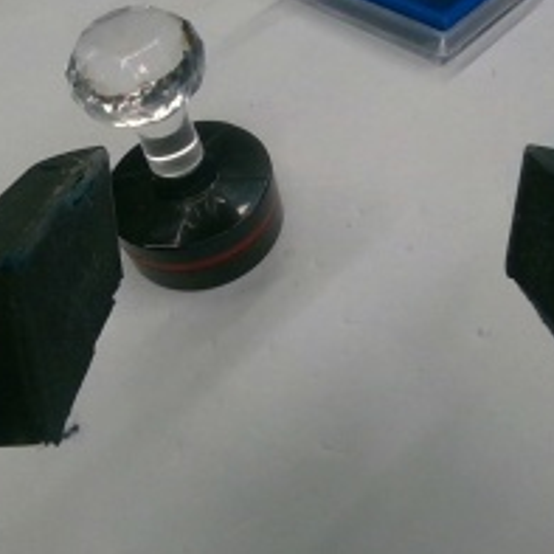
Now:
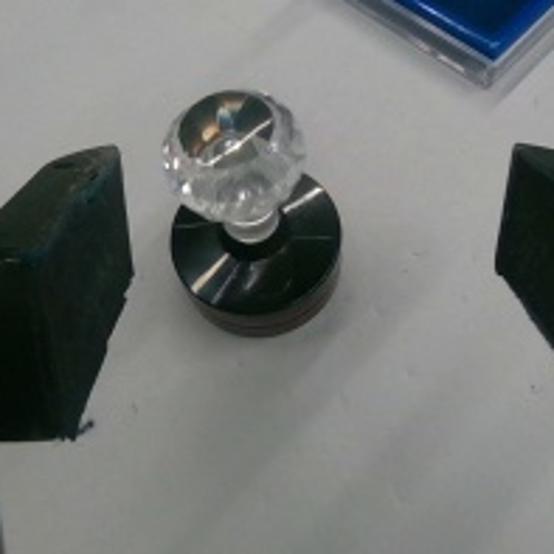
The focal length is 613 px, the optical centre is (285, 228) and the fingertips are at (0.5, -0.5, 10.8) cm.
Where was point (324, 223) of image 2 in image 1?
[255, 165]
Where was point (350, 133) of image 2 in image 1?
[304, 110]
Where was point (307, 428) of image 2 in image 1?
[234, 378]
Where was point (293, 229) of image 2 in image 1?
[222, 168]
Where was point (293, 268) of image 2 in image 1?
[220, 205]
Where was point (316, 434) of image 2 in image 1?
[242, 384]
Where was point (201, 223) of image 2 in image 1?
[136, 172]
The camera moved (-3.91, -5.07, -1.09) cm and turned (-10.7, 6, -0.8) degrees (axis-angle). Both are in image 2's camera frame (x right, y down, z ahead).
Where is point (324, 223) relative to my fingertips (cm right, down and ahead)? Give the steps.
Same point in image 1: (255, 165)
Lens distortion: small
Without the rotation = (255, 165) rotated by (10.7, -6, 0.8) degrees = (189, 43)
Parallax in y = 43 - 223 = -180 px
Pixels from centre = 43 - 228 = -185 px
Depth = (focal length * move down - pixels from centre * move ahead) / parallax = (613 * (-5.07) - (-185) * (-1.09)) / (-180) = (-3107.91 - 201.65) / (-180) = -3309.56 / (-180) = 18.4 cm
Right of the camera = (x - centre x) * depth / focal length = (324 - 285) * 18.4 / 613 = 1.2 cm
Down from the camera = (y - centre y) * depth / focal length = (223 - 228) * 18.4 / 613 = -0.2 cm
From the fingertips = (right, down, depth) - fingertips = (1.2, -0.2, 18.4) - (0.5, -0.5, 10.8) = (0.7, 0.3, 7.6) cm
Is that point where the fingertips would close? no
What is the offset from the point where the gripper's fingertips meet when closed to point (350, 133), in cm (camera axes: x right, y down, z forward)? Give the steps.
Same point in image 1: (304, 110)
Lens distortion: small
Without the rotation = (304, 110) rotated by (10.7, -6, 0.8) degrees = (241, -15)
Parallax in y = -15 - 133 = -148 px
Pixels from centre = -15 - 228 = -243 px
Depth = (focal length * move down - pixels from centre * move ahead) / parallax = (613 * (-5.07) - (-243) * (-1.09)) / (-148) = (-3107.91 - 264.87) / (-148) = -3372.78 / (-148) = 22.8 cm
Right of the camera = (x - centre x) * depth / focal length = (350 - 285) * 22.8 / 613 = 2.4 cm
Down from the camera = (y - centre y) * depth / focal length = (133 - 228) * 22.8 / 613 = -3.5 cm
From the fingertips = (right, down, depth) - fingertips = (2.4, -3.5, 22.8) - (0.5, -0.5, 10.8) = (1.9, -3.0, 12.0) cm
Is that point where the fingertips would close? no
